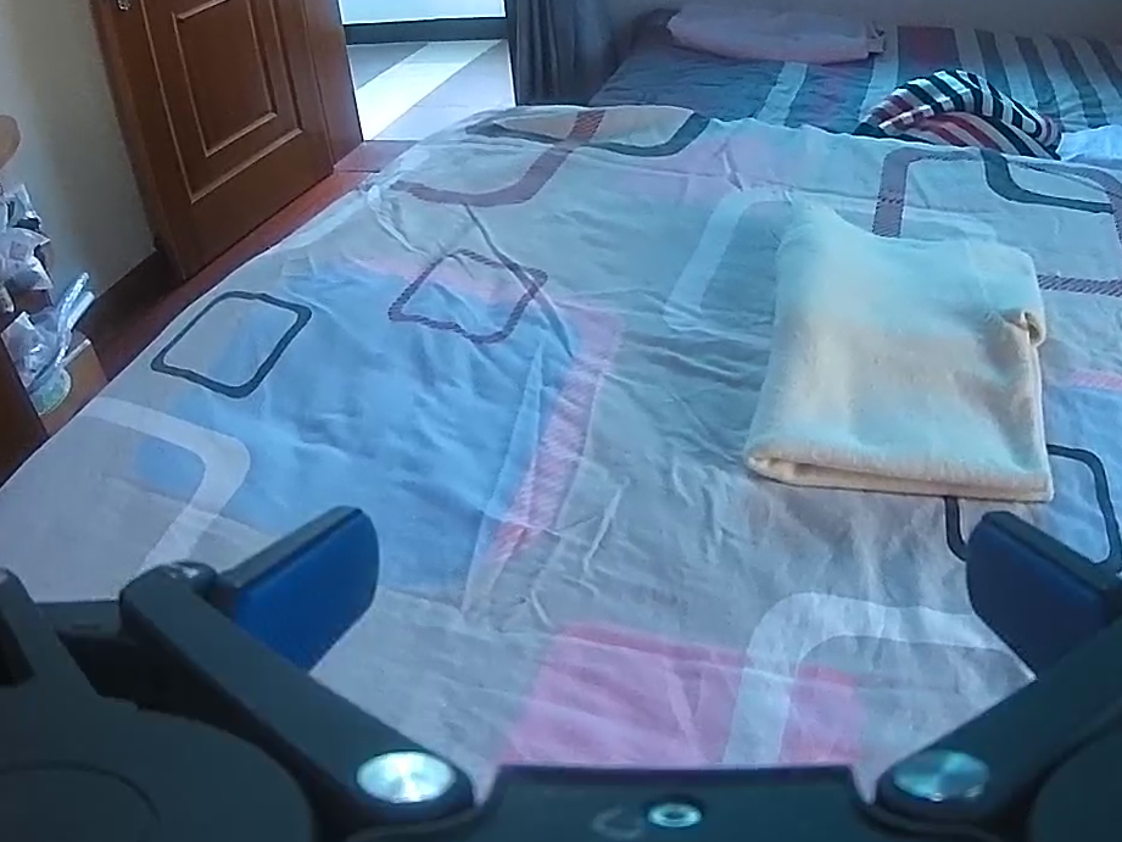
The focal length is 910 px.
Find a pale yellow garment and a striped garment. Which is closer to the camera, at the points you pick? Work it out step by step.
Pale yellow garment: pixel (906, 364), depth ~ 55.9 cm
Striped garment: pixel (956, 111), depth ~ 132.2 cm
Depths: 55.9 < 132.2
Answer: pale yellow garment
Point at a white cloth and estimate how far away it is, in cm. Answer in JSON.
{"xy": [1115, 144], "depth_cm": 148.6}
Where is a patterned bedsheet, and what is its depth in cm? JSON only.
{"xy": [481, 451], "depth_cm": 53.7}
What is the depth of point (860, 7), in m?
2.250
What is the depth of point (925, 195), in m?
0.835
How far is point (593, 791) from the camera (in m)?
0.060
